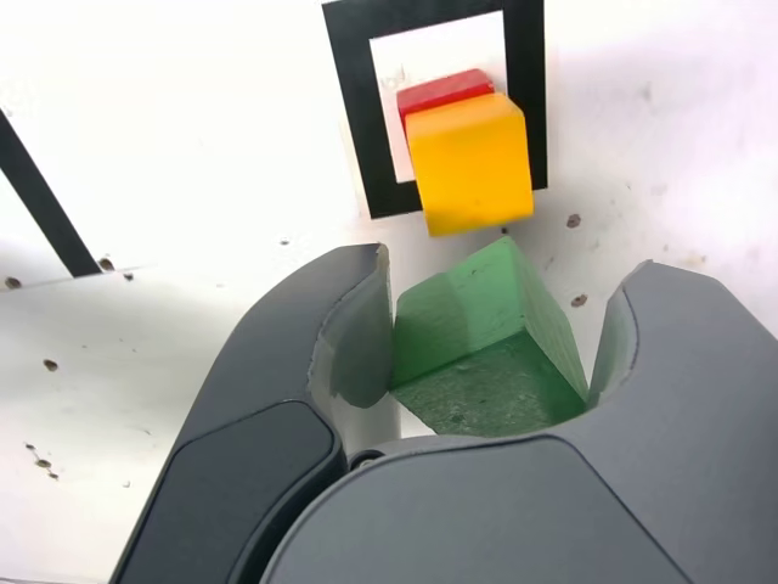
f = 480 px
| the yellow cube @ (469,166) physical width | 4 centimeters |
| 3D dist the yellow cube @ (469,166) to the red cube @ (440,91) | 5 centimeters |
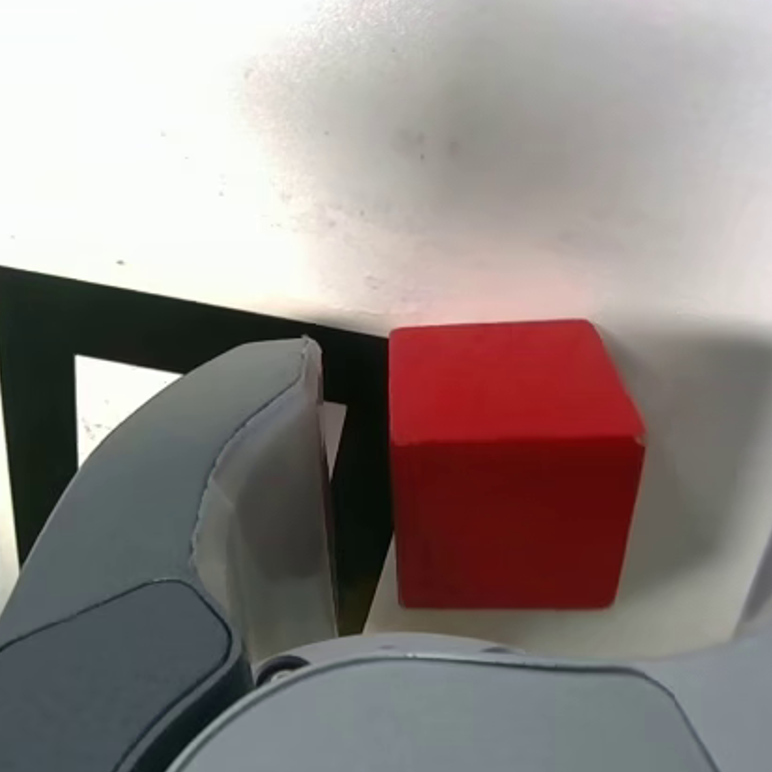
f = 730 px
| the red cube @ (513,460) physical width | 4 centimeters |
